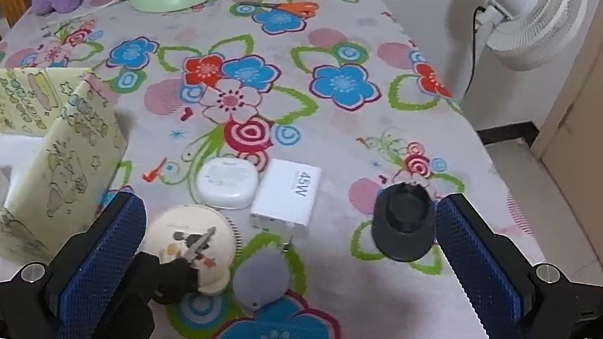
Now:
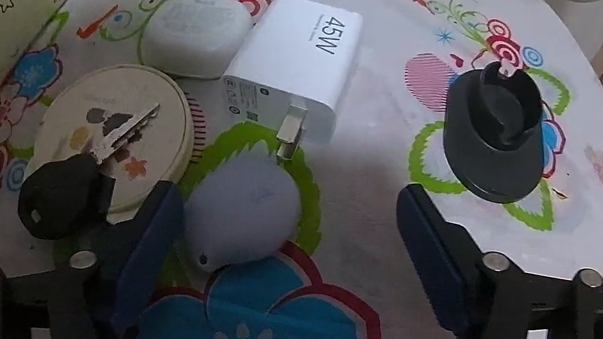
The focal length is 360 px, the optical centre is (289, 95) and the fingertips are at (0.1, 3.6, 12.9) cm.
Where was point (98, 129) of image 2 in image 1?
[183, 244]
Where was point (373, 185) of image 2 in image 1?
[332, 259]
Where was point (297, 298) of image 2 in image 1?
[298, 316]
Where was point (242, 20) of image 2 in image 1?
[253, 176]
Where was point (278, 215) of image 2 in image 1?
[285, 278]
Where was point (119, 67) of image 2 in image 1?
[184, 206]
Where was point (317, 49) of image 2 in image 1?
[296, 193]
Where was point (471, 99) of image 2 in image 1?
[387, 207]
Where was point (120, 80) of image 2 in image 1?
[187, 214]
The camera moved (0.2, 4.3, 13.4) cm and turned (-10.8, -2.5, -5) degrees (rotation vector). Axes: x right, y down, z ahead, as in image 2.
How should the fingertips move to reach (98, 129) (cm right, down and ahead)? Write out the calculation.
Same point in image 1: (183, 244)
Lens distortion: large, but it mostly cancels out here
With the camera's turn undone = (183, 244) rotated by (10.8, 2.5, 5) degrees = (196, 160)
Disparity in x = 196 - 98 = 98 px
Pixels from centre = 196 - 289 = -93 px
Depth = (focal length × move right - pixels from centre × move ahead) / disparity = (360 × 0.2 - (-93) × 13.4) / 98 = (72 - (-1246.2)) / 98 = 1318.2 / 98 = 13.5 cm
Right of the camera ≈ -8.0 cm
Down from the camera ≈ 1.4 cm
From the fingertips = (right, down, depth) - fingertips = (-8.0, 1.4, 13.5) - (0.1, 3.6, 12.9) = (-8.1, -2.2, 0.6) cm
Between the fingers? no
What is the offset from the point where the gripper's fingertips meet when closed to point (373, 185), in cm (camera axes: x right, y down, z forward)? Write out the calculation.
Same point in image 1: (332, 259)
Lens distortion: large, but it mostly cancels out here
With the camera's turn undone = (332, 259) rotated by (10.8, 2.5, 5) degrees = (334, 187)
Disparity in x = 334 - 373 = -39 px
Pixels from centre = 334 - 289 = 45 px
Depth = (focal length × move right - pixels from centre × move ahead) / disparity = (360 × 0.2 - 45 × 13.4) / (-39) = (72 - 603) / (-39) = -531 / (-39) = 13.6 cm
Right of the camera ≈ 3.3 cm
Down from the camera ≈ 3.6 cm
From the fingertips = (right, down, depth) - fingertips = (3.3, 3.6, 13.6) - (0.1, 3.6, 12.9) = (3.2, 0.0, 0.7) cm
Between the fingers? maybe
